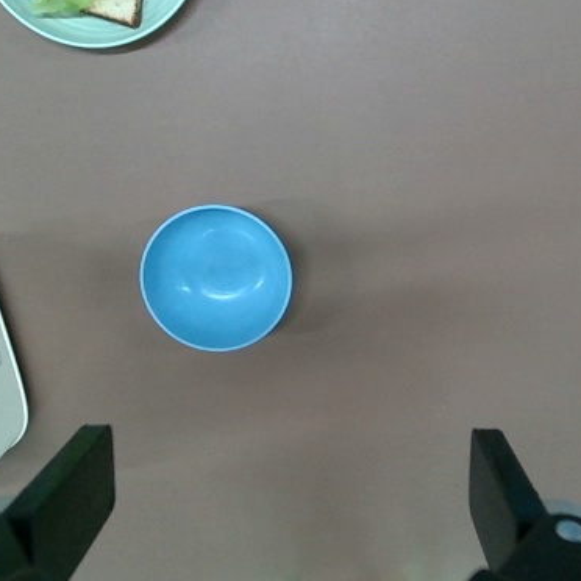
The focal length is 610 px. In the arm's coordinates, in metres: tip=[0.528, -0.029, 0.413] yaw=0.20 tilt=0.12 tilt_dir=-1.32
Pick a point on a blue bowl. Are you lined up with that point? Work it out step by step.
Blue bowl: at (214, 264)
Going straight down, the gripper lands at: (319, 185)
Error right in the picture ≈ -0.102 m
Error up in the picture ≈ -0.072 m
Picture right, in the arm's axes = (cos(yaw), sin(yaw)) = (cos(0.20), sin(0.20)) = (0.980, 0.199)
Picture up, in the arm's axes = (-sin(yaw), cos(yaw)) = (-0.199, 0.980)
Move = error right × picture right + error up × picture up = -0.102 × (0.980, 0.199) + (-0.072) × (-0.199, 0.980) = (-0.086, -0.091) m
Goal = tip + move = (0.528, -0.029) + (-0.086, -0.091) = (0.442, -0.120) m
Length of the move = √((-0.086)² + (-0.091)²) = 0.125 m
Lined up (within 0.02 m)? 0.125 ≥ 0.02, so no
